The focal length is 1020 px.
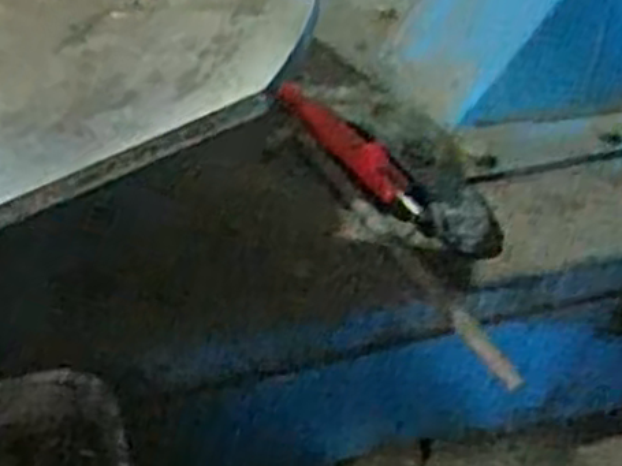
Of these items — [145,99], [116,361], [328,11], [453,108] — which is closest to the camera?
[145,99]

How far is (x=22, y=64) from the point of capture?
470mm

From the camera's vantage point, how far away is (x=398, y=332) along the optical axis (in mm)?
637

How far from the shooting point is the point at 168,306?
2.059 ft

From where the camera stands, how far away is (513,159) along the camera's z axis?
715 mm

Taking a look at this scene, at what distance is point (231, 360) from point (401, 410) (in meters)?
0.14

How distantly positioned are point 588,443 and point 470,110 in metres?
0.27

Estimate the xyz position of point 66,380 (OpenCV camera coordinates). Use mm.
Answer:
(-138, 83, 572)

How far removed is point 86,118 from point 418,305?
26.1 cm

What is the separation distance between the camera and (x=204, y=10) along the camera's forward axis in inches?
20.35

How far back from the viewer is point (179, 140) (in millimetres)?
455

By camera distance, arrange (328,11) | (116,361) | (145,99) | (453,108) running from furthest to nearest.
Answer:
(328,11), (453,108), (116,361), (145,99)

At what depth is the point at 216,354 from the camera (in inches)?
24.20

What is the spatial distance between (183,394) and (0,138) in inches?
9.67

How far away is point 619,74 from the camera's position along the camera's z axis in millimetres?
733

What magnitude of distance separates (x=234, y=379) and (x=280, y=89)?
229 millimetres

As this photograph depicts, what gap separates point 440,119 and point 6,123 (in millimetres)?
369

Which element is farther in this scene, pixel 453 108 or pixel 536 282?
pixel 453 108

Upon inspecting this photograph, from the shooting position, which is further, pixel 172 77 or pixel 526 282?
pixel 526 282

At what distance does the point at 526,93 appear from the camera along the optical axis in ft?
2.41

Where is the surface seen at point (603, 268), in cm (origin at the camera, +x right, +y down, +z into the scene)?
(19.0, 2.3, 66.2)

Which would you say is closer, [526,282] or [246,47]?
[246,47]

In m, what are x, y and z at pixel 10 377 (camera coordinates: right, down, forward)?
(-0.168, 0.081, 0.566)
